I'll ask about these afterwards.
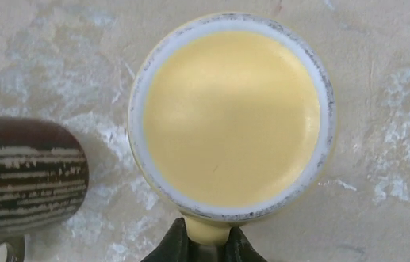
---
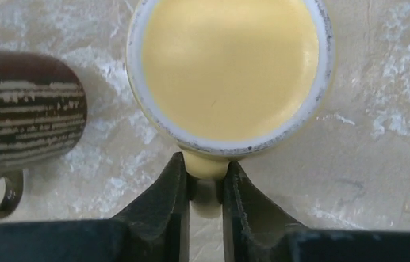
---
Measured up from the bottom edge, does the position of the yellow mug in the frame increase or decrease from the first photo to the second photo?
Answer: increase
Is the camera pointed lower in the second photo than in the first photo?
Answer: yes
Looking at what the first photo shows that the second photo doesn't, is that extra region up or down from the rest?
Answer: up
